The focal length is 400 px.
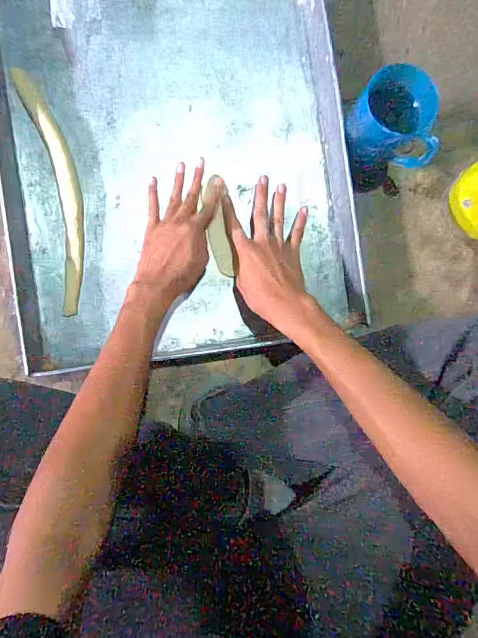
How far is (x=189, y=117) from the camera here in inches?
19.91

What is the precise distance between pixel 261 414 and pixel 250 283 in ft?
0.48

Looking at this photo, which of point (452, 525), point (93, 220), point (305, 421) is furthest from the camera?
point (93, 220)

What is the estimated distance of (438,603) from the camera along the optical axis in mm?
329

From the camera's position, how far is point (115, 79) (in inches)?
19.17

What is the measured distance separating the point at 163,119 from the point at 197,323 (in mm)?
271

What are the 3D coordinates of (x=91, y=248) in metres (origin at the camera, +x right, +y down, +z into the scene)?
(-0.191, -0.092, 0.494)

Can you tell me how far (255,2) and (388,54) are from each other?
19.0 centimetres

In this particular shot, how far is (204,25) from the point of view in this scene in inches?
19.54

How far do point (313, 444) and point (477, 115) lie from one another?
1.478ft

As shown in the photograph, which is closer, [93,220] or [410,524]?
[410,524]

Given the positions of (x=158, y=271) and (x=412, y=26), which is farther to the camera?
(x=412, y=26)

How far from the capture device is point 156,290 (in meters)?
0.43

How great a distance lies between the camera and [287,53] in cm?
51.5

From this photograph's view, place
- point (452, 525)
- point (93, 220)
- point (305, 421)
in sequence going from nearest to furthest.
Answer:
1. point (452, 525)
2. point (305, 421)
3. point (93, 220)

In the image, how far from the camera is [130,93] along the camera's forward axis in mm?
493

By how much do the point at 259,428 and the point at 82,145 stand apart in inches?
15.91

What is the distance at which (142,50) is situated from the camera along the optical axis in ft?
1.61

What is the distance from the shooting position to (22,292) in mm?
476

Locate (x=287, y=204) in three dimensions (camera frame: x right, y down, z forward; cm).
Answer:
(6.2, -15.4, 53.0)

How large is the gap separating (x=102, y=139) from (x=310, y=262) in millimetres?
315

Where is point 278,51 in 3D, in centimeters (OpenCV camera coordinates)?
(5.0, -35.6, 51.4)

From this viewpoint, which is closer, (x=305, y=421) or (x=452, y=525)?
(x=452, y=525)
